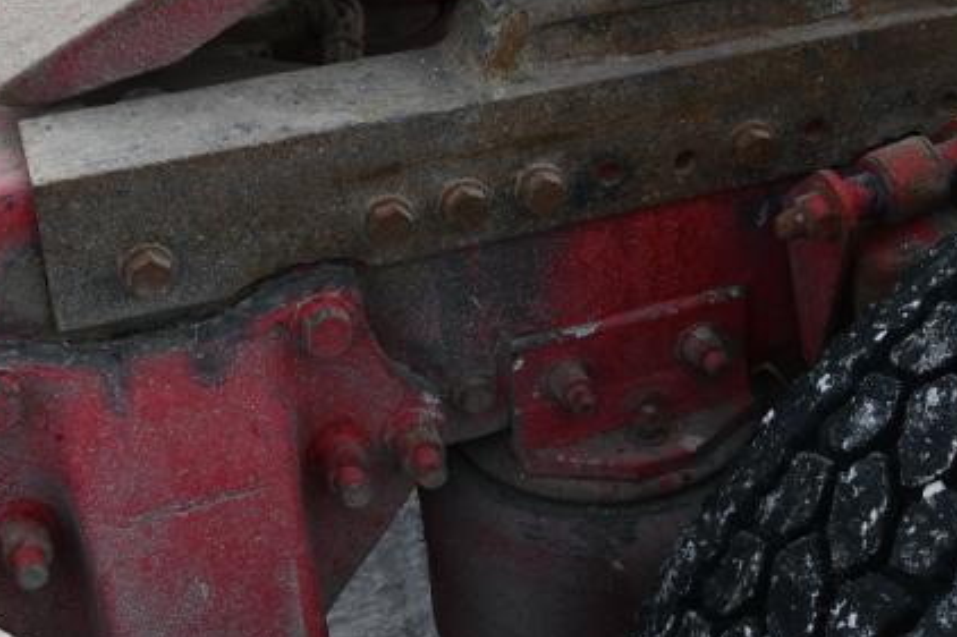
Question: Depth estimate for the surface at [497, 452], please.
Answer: 1.92 meters.

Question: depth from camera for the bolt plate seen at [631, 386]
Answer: 1.91 meters.

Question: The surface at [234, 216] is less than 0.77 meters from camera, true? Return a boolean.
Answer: False

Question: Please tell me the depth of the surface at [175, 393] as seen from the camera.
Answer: 1.71 meters.

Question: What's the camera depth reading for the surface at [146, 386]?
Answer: 1.70 meters.

